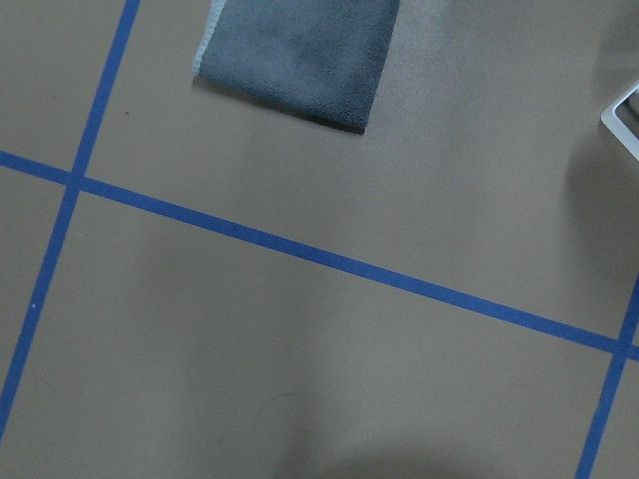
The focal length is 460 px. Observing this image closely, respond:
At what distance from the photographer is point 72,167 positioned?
32.7 cm

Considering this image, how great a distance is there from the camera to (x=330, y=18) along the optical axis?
31.5 centimetres

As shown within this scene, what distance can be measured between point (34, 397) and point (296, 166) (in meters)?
0.248

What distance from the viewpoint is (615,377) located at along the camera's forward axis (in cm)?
31.7

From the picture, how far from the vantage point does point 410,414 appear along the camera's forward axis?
1.052 ft

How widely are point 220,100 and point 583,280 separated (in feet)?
0.925

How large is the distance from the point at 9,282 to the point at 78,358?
0.240 feet

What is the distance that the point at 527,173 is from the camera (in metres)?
0.319

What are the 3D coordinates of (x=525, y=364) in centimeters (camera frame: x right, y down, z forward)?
(14.2, 8.8, 31.9)

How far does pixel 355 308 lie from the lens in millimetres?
322

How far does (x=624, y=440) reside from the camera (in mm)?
317

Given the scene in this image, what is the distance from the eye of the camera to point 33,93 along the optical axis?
0.328 m

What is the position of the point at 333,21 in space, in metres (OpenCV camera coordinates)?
(0.009, -0.148, 0.314)

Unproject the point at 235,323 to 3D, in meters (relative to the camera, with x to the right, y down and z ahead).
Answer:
(-0.060, 0.060, 0.324)

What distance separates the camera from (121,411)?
32.5 cm

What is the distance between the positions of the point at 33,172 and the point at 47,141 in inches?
0.95

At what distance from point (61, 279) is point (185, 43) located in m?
0.189

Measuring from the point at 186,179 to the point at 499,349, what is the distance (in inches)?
9.79
